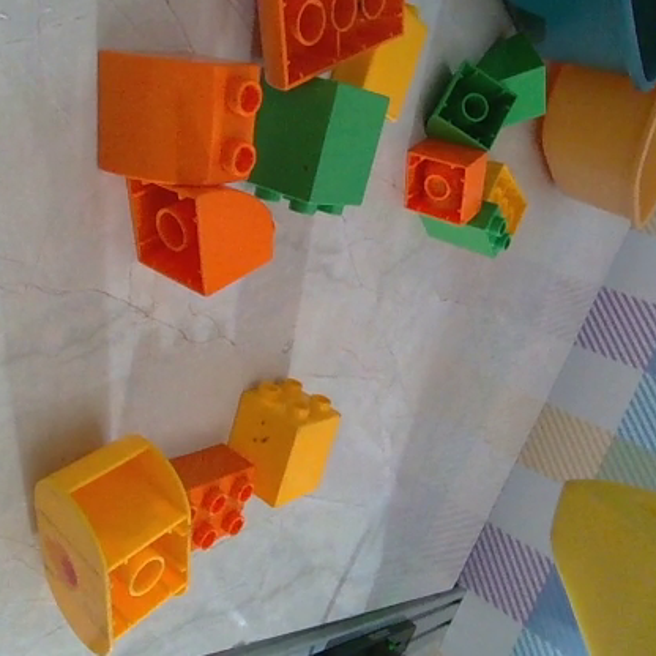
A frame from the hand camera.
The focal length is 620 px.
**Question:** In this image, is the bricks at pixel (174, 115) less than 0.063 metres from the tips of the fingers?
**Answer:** No.

